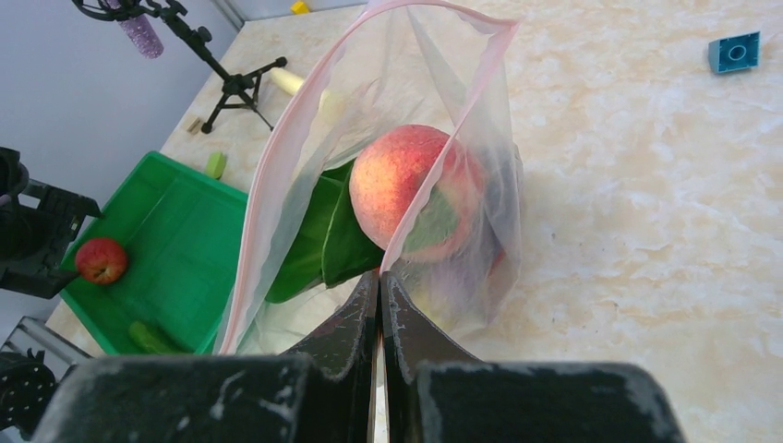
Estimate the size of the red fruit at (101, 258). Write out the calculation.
Real size: about 7.0 cm
Endpoints: (101, 238), (101, 284)
Apparent size = 284 - 238 = 46 px
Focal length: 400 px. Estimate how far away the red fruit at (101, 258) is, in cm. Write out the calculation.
Distance = focal length * real size / apparent size = 400 * 7.0 / 46 = 60.9 cm
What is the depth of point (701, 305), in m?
0.316
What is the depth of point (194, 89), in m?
0.867
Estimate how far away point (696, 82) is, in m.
0.405
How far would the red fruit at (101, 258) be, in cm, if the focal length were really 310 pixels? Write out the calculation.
Distance = focal length * real size / apparent size = 310 * 7.0 / 46 = 47.2 cm
